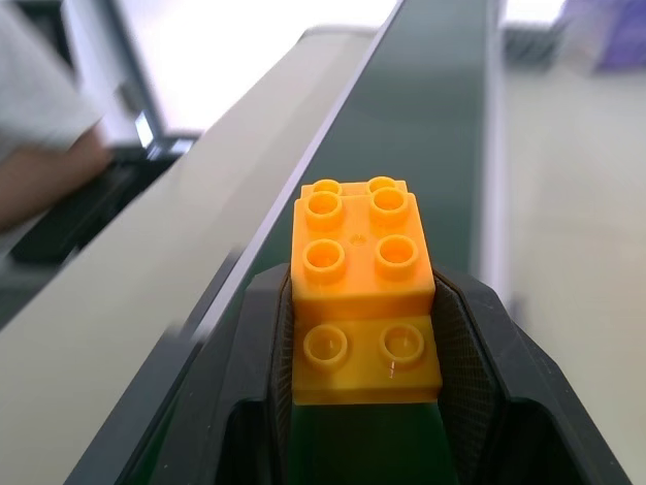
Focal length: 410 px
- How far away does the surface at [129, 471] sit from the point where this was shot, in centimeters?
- From the viewpoint of this photo, the surface at [129, 471] is 9.1 cm away.
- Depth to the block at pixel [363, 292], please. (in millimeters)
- The block at pixel [363, 292] has a depth from the camera of 84 mm.
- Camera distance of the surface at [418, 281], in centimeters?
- The surface at [418, 281] lies at roughly 8.5 cm from the camera.
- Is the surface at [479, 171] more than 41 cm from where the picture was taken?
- no
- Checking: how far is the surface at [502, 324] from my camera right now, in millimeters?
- The surface at [502, 324] has a depth from the camera of 67 mm.
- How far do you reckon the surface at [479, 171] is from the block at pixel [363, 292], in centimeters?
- Going straight from the surface at [479, 171] to the block at pixel [363, 292] covers 12.0 cm.
